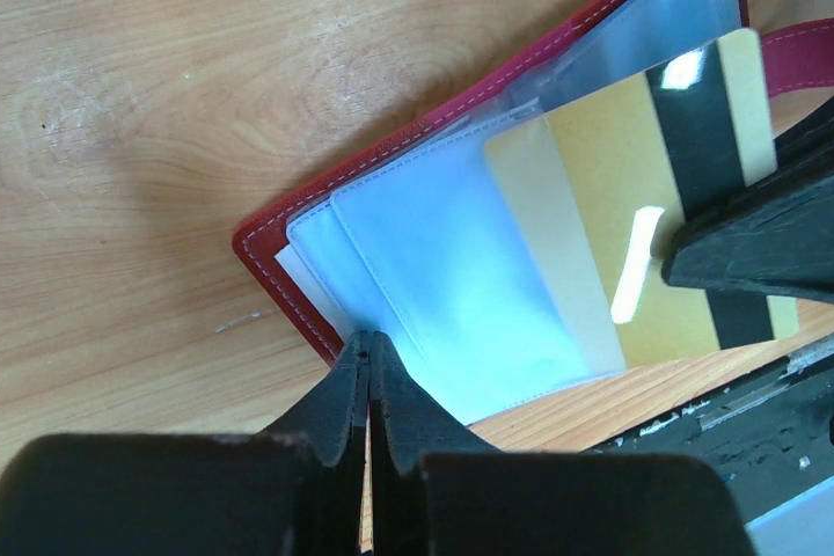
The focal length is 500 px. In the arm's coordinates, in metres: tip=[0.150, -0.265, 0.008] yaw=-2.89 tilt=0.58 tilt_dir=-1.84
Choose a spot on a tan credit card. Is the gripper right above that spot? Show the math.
Tan credit card: at (611, 168)
Going straight down, the gripper lands at: (363, 334)
Offset right in the image ~ 0.044 m
Offset up in the image ~ 0.056 m
Image right, in the arm's axes = (cos(yaw), sin(yaw)) = (cos(-2.89), sin(-2.89)) = (-0.969, -0.249)
Image up, in the arm's axes = (-sin(yaw), cos(yaw)) = (0.249, -0.969)
Move = offset right * image right + offset up * image up = 0.044 * (-0.969, -0.249) + 0.056 * (0.249, -0.969) = (-0.029, -0.065) m
Goal = tip + move = (0.150, -0.265) + (-0.029, -0.065) = (0.121, -0.330) m
Length of the move = sqrt((-0.029)**2 + (-0.065)**2) = 0.071 m
Lined up (within 0.02 m)? 0.071 >= 0.02, so no
